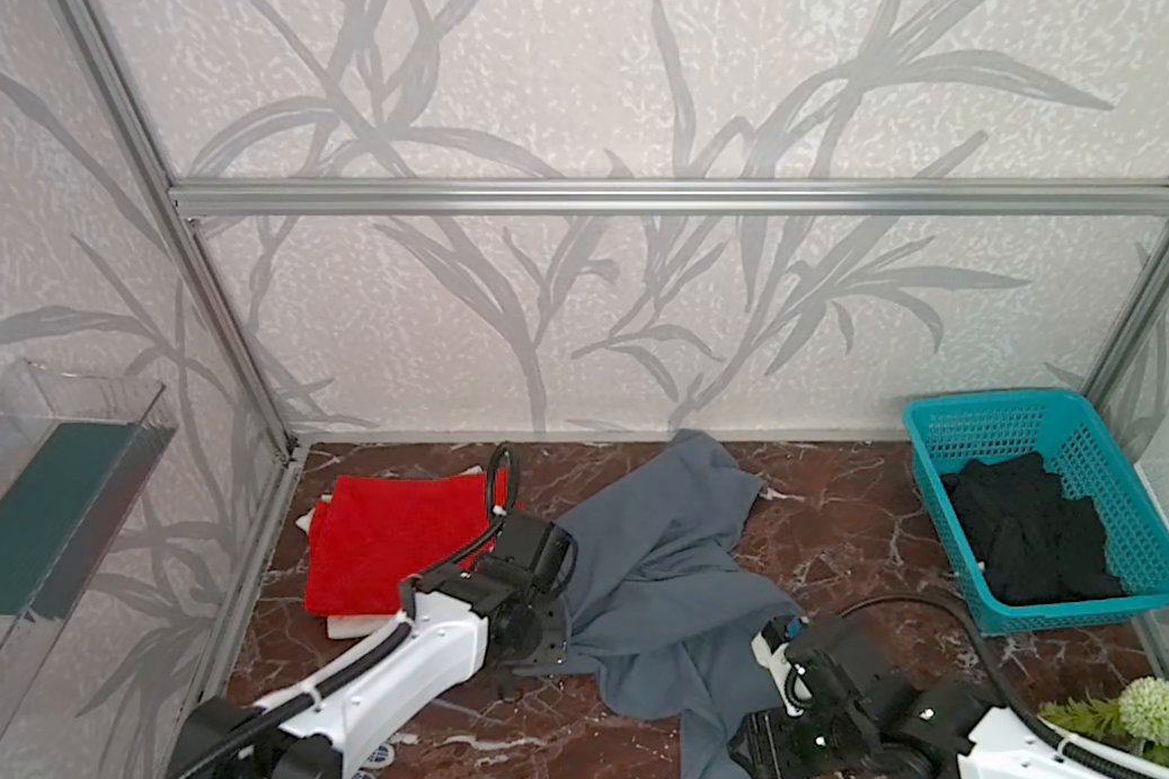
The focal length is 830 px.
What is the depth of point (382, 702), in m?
0.531
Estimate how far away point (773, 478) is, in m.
1.195
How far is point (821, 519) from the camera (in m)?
1.156
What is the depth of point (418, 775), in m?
0.908
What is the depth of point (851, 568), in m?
1.096
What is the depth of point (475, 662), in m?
0.628
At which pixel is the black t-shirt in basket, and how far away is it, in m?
(1000, 516), 1.074 m
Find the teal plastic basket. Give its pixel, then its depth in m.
(1044, 519), 1.108 m
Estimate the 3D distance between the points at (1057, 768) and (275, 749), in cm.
48.4
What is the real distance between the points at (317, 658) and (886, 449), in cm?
84.3
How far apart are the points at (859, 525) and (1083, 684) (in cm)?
33.3
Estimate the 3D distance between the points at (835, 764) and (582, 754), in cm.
32.7
